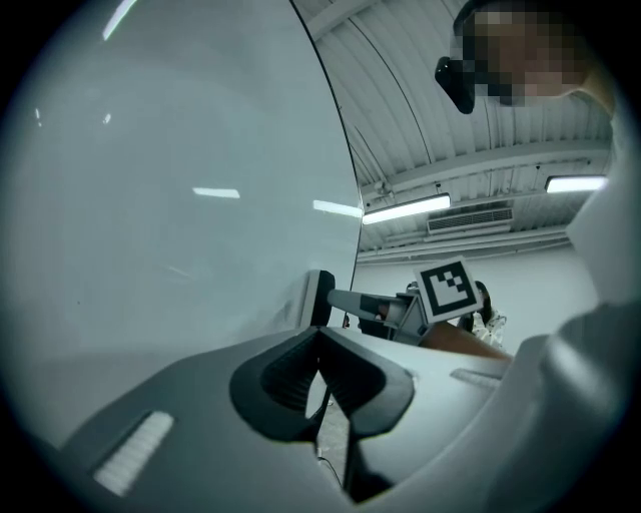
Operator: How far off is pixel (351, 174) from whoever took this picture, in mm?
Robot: Maybe 484 millimeters.
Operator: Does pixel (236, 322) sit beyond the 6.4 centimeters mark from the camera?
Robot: yes
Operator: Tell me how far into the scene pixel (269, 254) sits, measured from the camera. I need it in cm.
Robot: About 16.9 centimeters.
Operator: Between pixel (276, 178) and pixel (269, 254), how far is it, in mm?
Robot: About 92 millimeters apart.
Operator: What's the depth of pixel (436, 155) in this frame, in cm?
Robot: Roughly 112.4 centimeters.
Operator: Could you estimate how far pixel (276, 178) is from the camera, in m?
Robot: Its depth is about 0.167 meters.
